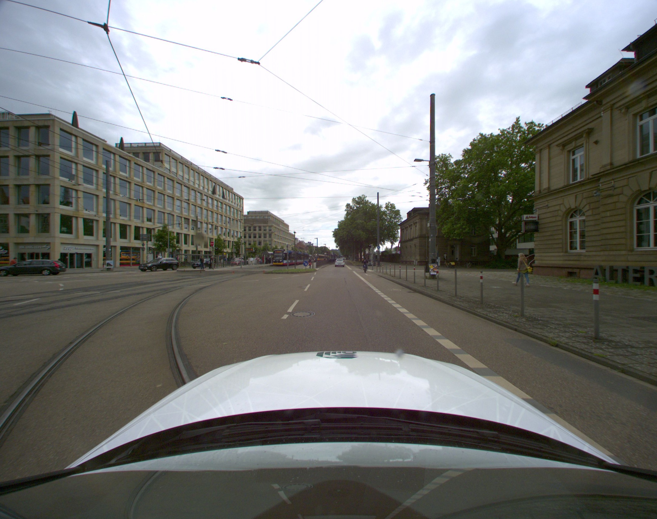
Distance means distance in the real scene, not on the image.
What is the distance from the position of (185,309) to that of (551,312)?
1047 cm

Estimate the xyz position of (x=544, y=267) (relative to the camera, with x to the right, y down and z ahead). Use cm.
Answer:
(1536, 72, 1789)

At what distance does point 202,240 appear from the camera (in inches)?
2542

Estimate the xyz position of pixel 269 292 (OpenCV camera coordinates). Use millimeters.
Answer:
(-2982, 1595, 11587)

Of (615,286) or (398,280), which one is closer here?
(615,286)

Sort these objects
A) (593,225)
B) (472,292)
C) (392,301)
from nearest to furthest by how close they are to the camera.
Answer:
(392,301)
(472,292)
(593,225)

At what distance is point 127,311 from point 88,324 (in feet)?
4.77

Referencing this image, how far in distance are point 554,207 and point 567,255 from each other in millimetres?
3373

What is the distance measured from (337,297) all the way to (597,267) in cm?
1427

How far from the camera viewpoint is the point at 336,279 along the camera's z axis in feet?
64.1

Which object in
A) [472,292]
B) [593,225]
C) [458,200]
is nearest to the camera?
[472,292]

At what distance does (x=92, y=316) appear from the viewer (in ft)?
21.9

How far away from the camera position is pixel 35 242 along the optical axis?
31677 mm

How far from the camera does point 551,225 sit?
17.2 meters

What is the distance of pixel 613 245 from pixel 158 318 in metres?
20.3

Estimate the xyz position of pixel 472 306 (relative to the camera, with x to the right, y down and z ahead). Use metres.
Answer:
(4.52, 1.54, 7.94)

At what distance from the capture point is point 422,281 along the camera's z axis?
1599 cm

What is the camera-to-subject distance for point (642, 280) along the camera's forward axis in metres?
11.6

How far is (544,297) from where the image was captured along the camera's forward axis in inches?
361

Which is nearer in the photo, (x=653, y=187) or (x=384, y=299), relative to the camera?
(x=384, y=299)

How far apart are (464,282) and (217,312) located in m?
13.8

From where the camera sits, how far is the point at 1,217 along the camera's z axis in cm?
3252

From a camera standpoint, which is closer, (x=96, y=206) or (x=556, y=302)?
(x=556, y=302)
